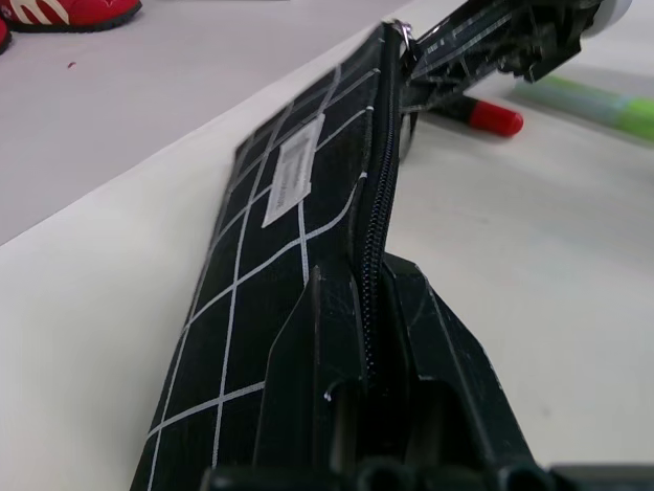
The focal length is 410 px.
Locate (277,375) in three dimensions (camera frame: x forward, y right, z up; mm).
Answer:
(63, -7, -20)

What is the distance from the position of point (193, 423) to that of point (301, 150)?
4.24 inches

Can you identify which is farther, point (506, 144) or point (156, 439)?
point (506, 144)

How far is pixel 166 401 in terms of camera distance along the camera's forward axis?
138 millimetres

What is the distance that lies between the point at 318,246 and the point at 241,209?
8.3 cm

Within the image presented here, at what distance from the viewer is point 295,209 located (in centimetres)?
14.0

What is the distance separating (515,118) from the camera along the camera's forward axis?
0.266 metres

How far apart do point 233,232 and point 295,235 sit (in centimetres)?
5.4

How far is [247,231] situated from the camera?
0.535 ft

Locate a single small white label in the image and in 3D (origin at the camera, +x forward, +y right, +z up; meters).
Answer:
(291, 182), at (0.159, -0.014, 0.024)

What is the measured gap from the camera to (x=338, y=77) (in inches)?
6.67

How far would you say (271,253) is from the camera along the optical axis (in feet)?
0.443

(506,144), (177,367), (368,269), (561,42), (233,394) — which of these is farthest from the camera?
(506,144)

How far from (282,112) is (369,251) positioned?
143 millimetres

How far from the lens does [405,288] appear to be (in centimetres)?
7.3

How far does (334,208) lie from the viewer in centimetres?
11.4

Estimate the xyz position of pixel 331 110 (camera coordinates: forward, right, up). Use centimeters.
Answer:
(16.7, 0.2, 5.5)
